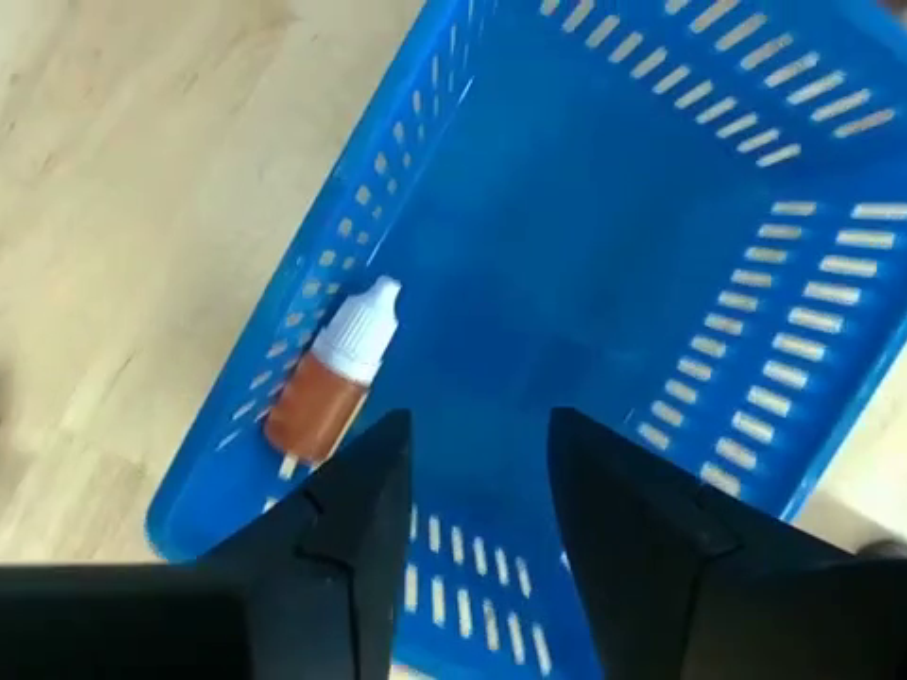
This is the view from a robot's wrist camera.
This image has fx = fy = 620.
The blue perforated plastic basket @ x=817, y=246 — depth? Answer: 15.0 centimeters
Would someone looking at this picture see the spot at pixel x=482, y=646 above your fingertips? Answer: no
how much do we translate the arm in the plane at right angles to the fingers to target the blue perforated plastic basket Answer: 8.4 centimeters to the right / 2.3 centimeters up
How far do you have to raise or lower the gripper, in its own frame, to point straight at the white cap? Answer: 0.4 centimeters up
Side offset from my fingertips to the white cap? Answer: 2.9 centimeters to the left
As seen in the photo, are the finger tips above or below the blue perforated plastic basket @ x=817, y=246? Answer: below
